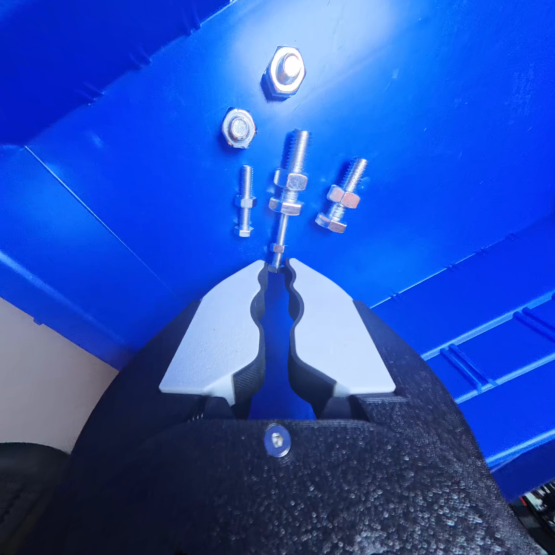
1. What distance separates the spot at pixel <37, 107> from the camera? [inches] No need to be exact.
3
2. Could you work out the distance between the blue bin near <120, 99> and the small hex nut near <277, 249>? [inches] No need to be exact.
4
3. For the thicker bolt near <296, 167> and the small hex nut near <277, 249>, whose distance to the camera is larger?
small hex nut
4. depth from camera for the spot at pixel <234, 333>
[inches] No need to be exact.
3
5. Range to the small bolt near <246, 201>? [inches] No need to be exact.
5
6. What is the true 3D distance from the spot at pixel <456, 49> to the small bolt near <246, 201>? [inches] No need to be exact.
5
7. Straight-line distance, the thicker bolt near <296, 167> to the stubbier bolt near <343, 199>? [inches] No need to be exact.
1
